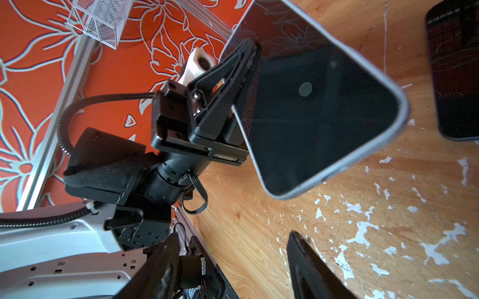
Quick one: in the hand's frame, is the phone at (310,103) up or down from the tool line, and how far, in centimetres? Shift 6.6 cm up.
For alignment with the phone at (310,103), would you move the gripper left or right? My answer: right.
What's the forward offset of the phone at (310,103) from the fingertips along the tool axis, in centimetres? Roughly 2.5 cm ahead of the tips.
